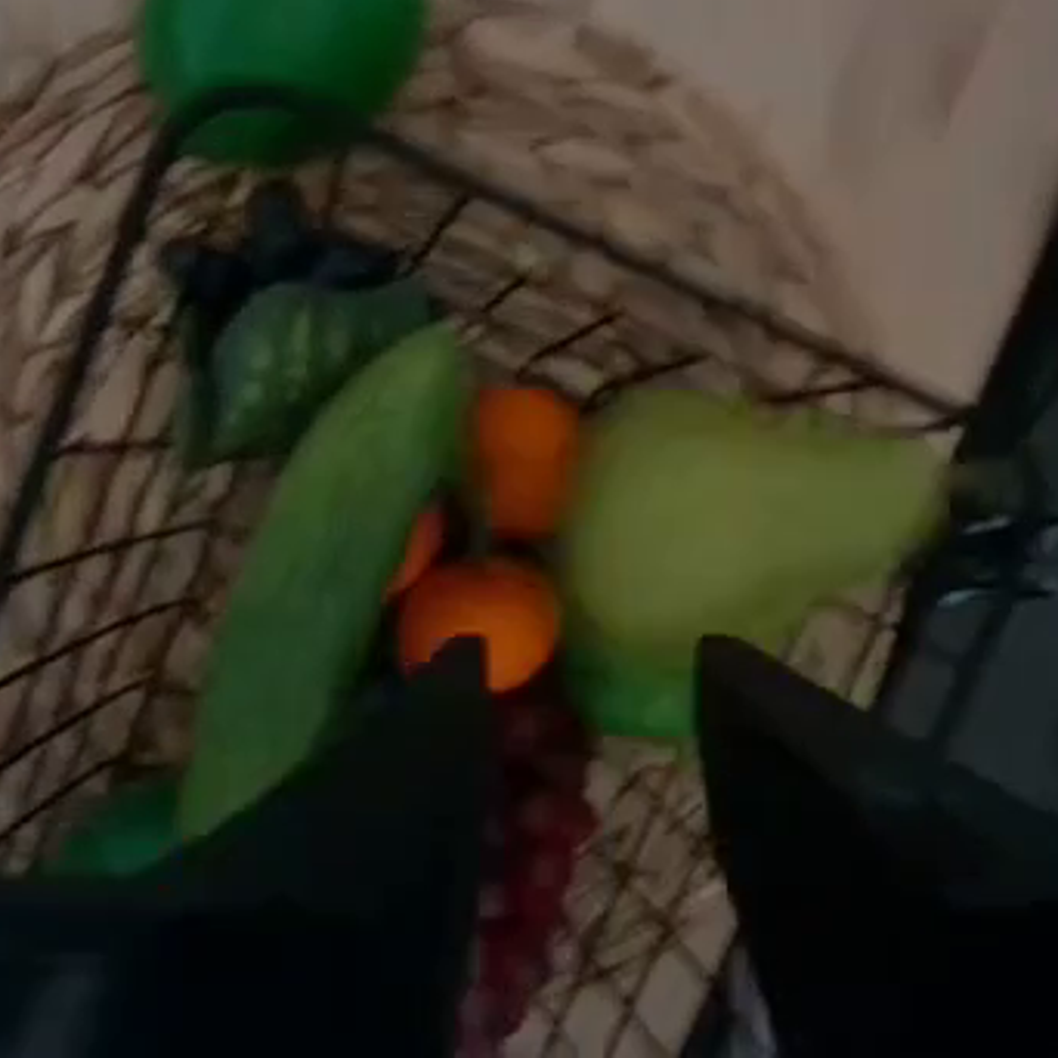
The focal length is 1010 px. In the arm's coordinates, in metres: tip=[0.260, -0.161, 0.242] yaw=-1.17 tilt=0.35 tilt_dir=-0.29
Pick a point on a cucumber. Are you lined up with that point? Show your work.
Cucumber: pixel (375, 453)
Going straight down, the gripper lands at: (415, 532)
Error right in the image ≈ -0.014 m
Error up in the image ≈ 0.022 m
Image right, in the arm's axes = (cos(yaw), sin(yaw)) = (cos(-1.17), sin(-1.17)) = (0.390, -0.921)
Image up, in the arm's axes = (-sin(yaw), cos(yaw)) = (0.921, 0.390)
Move = error right × image right + error up × image up = -0.014 × (0.390, -0.921) + 0.022 × (0.921, 0.390) = (0.015, 0.021) m
New position = tip + move = (0.260, -0.161) + (0.015, 0.021) = (0.275, -0.140) m
Length of the move = √(0.015² + 0.021²) = 0.026 m
Lined up (within 0.02 m)? 0.026 ≥ 0.02, so no
